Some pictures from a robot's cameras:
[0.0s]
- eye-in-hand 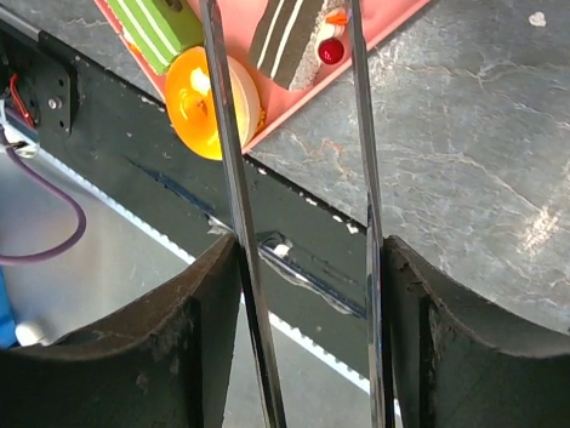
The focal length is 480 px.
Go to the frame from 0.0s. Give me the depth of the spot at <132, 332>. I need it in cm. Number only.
7.9
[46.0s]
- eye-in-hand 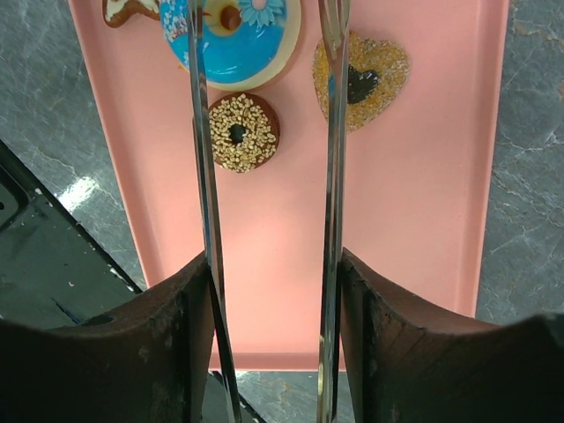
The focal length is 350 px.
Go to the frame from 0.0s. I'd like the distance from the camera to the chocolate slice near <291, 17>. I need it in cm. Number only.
23.9
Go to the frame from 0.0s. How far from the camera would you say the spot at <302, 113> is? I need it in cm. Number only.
29.4
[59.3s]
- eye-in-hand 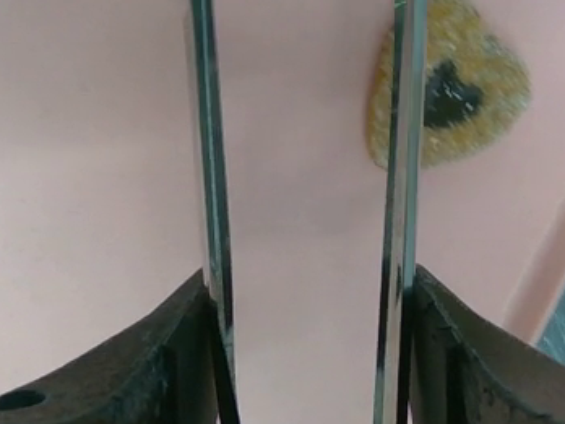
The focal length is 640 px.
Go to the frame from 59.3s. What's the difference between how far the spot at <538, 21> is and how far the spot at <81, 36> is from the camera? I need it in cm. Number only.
2.8
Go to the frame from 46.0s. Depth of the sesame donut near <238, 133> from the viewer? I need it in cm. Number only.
19.3
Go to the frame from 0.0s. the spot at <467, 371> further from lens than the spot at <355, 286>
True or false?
false
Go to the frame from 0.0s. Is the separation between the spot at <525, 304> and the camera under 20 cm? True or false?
false
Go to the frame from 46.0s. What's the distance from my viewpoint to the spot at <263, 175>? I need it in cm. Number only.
21.7
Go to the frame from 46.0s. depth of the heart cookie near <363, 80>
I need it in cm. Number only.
18.1
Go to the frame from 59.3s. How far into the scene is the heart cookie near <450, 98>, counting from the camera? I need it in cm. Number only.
18.2
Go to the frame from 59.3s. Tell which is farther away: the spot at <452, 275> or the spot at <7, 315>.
spot at <452, 275>
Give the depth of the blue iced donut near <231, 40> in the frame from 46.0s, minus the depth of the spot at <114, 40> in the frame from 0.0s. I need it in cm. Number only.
-19.6
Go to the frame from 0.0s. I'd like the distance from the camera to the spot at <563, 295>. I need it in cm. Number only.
25.1
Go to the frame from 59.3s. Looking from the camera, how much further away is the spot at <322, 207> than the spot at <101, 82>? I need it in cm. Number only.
2.8
